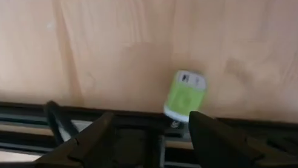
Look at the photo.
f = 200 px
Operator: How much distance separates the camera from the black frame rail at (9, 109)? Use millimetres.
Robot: That's 224 millimetres.
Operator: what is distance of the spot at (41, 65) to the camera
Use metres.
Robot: It's about 0.197 metres away.
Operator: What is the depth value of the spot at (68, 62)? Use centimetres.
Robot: 19.2 centimetres.
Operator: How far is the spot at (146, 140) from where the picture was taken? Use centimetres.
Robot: Close to 18.6 centimetres.
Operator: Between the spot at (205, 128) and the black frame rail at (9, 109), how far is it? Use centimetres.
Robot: They're about 23.7 centimetres apart.
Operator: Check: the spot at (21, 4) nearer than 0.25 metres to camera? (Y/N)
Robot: Y
